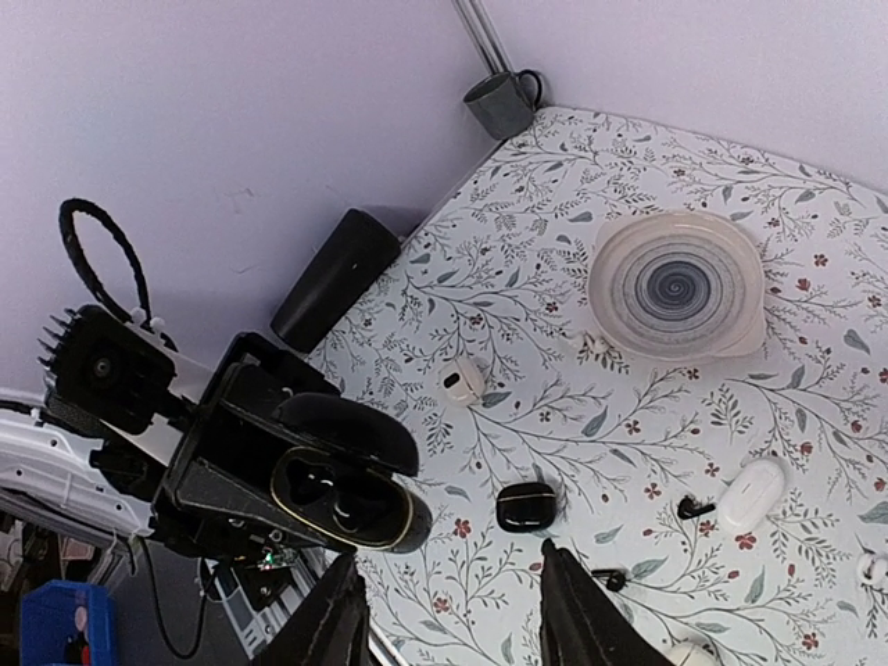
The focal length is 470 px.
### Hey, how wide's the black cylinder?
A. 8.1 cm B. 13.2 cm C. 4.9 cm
A

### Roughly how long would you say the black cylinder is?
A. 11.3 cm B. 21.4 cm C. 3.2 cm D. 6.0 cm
B

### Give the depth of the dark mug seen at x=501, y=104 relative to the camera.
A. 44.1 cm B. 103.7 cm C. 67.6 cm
C

